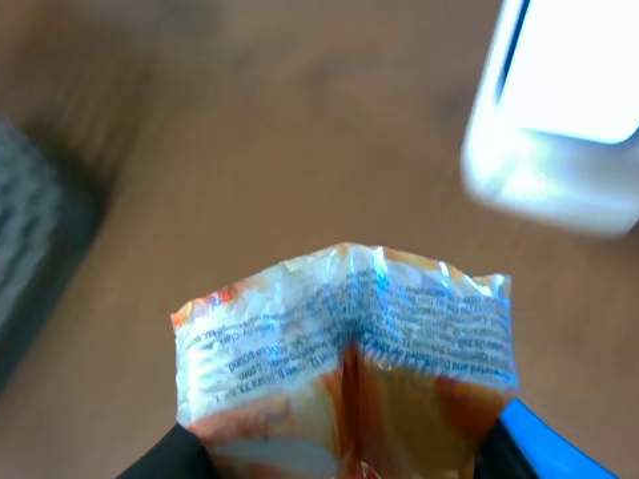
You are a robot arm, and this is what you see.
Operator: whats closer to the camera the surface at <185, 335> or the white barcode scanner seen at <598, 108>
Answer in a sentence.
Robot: The surface at <185, 335> is the nearer one.
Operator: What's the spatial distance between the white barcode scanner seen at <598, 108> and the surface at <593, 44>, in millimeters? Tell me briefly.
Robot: Approximately 26 millimeters.
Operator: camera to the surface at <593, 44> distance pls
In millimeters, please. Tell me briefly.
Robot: About 170 millimeters.
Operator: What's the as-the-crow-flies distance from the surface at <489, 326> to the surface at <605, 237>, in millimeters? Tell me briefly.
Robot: Looks like 202 millimeters.
